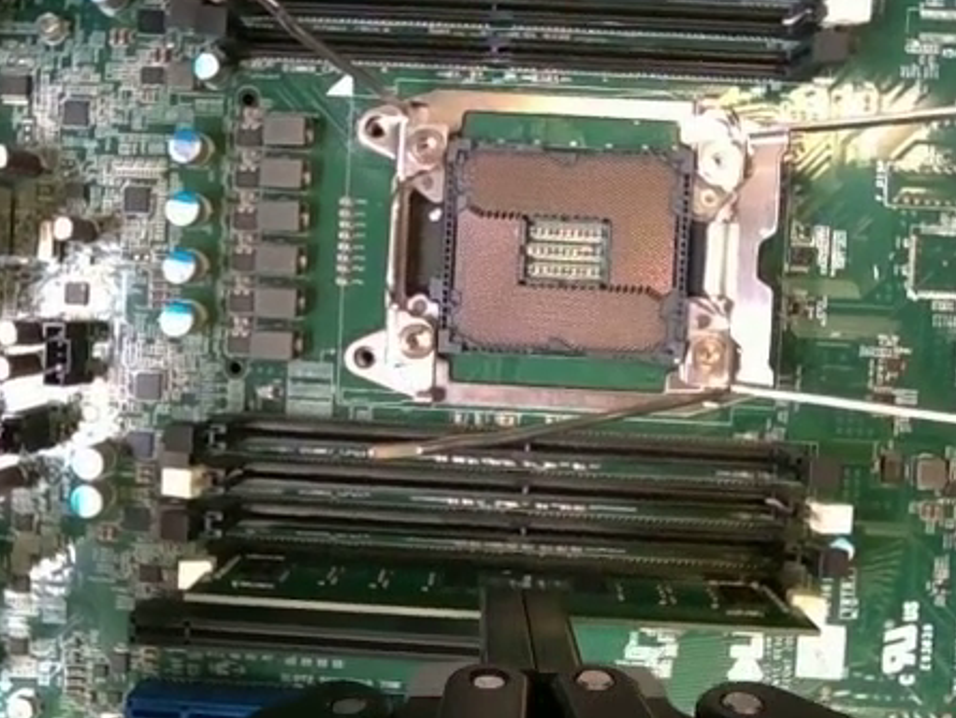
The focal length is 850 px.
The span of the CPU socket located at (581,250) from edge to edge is 2.4 inches.
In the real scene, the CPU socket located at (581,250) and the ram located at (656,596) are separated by 3.2 inches, point to point.
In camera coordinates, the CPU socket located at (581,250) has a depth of 8.1 inches.
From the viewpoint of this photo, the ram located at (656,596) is 7.5 inches away.
